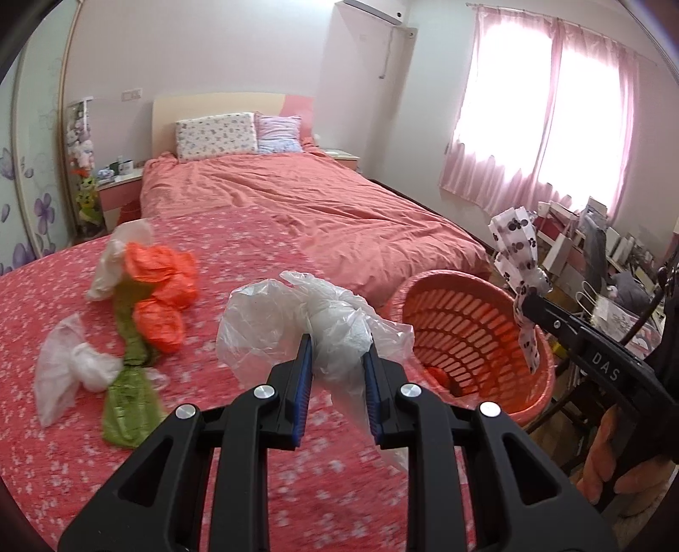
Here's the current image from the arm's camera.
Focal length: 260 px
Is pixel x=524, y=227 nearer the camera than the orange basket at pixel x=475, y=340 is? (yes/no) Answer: yes
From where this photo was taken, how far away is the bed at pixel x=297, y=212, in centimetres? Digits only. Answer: 109.8
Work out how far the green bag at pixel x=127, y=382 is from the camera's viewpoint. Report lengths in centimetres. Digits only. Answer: 15.0
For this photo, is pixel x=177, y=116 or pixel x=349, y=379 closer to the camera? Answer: pixel x=349, y=379
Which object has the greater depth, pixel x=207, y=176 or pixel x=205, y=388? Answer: pixel x=207, y=176
